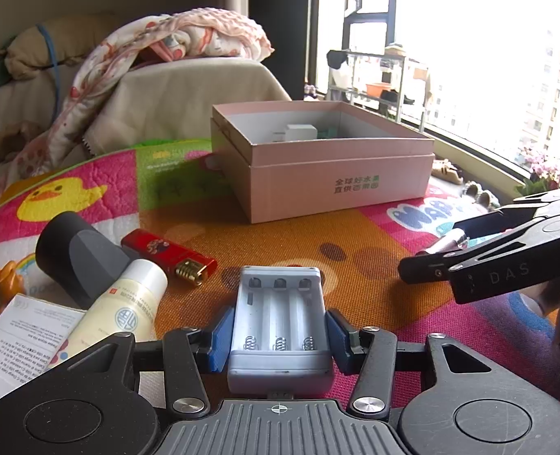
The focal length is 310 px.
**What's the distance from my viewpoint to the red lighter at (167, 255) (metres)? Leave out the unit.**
0.198

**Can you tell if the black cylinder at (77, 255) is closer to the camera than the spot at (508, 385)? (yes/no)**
No.

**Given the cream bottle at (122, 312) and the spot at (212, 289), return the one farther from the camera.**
spot at (212, 289)

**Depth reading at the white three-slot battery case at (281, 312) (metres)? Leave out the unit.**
0.145

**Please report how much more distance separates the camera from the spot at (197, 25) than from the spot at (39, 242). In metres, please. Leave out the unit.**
0.287

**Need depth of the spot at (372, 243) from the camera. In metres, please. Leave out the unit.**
0.239

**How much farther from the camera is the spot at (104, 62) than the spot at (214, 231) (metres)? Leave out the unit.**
0.205

